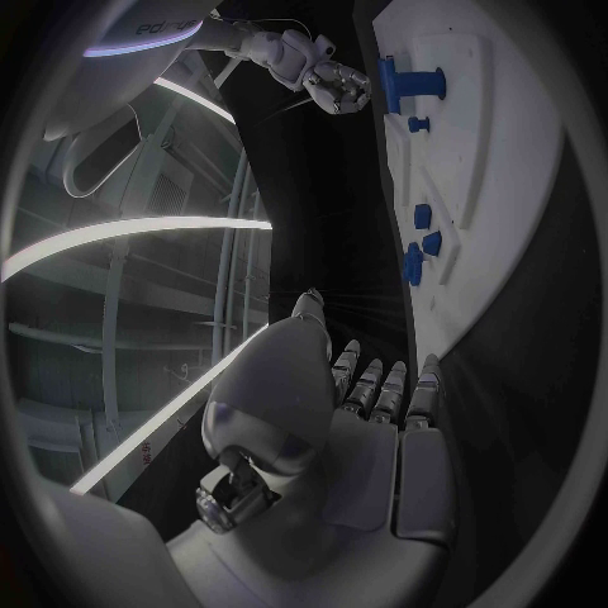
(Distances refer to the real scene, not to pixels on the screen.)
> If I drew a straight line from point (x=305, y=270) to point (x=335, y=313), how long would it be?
0.47 metres
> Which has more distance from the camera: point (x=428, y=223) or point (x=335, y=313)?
Point (x=335, y=313)
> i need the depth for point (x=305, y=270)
1.55 metres
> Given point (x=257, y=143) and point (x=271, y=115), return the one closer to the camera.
Point (x=271, y=115)
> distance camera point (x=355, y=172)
1.18 metres
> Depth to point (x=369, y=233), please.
1.28 metres
